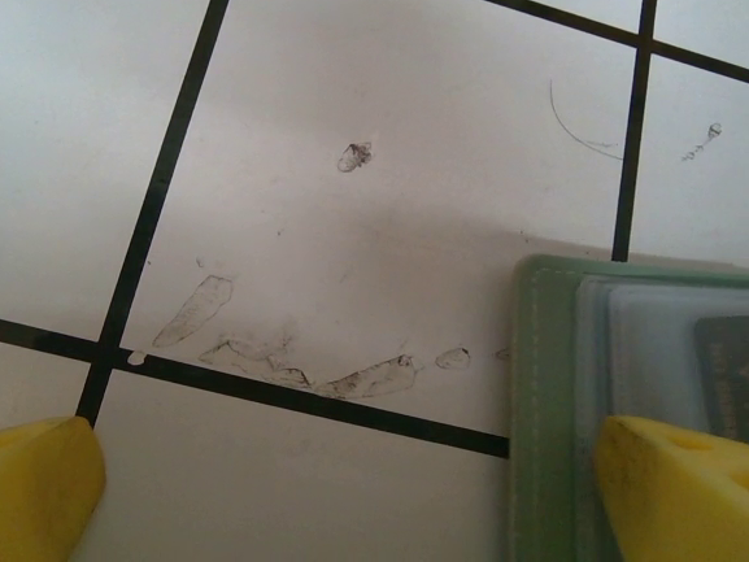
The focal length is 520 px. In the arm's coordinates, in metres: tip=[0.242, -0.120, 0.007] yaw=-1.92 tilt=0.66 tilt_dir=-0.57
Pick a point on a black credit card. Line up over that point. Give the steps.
Black credit card: pixel (722, 338)
Spot straight below the gripper: (338, 435)
Error right in the picture ≈ 0.081 m
Error up in the picture ≈ 0.019 m
Picture right, in the arm's axes = (cos(yaw), sin(yaw)) = (cos(-1.92), sin(-1.92)) = (-0.342, -0.940)
Picture up, in the arm's axes = (-sin(yaw), cos(yaw)) = (0.940, -0.342)
Move = error right × picture right + error up × picture up = 0.081 × (-0.342, -0.940) + 0.019 × (0.940, -0.342) = (-0.010, -0.083) m
Goal = tip + move = (0.242, -0.120) + (-0.010, -0.083) = (0.232, -0.203) m
Length of the move = √((-0.010)² + (-0.083)²) = 0.084 m
Lined up to begin with (within 0.02 m)? 0.084 ≥ 0.02, so no
